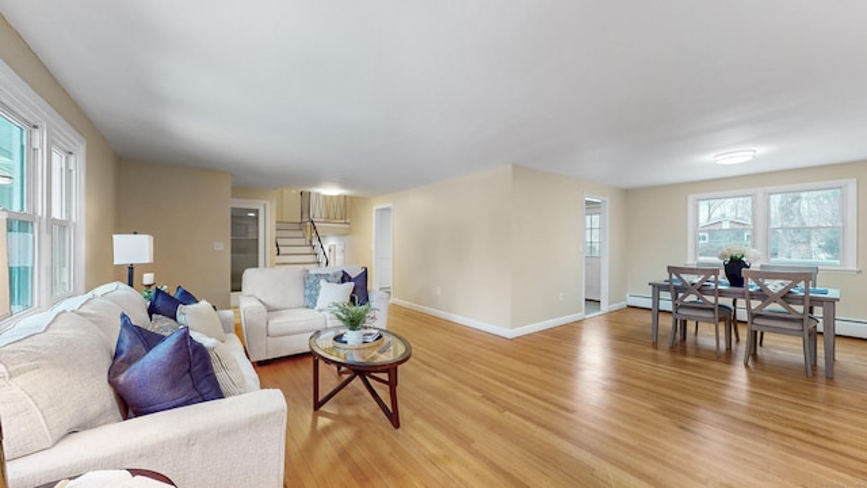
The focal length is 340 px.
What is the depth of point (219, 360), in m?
1.57
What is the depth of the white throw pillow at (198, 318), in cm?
241.4
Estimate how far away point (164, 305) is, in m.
2.35
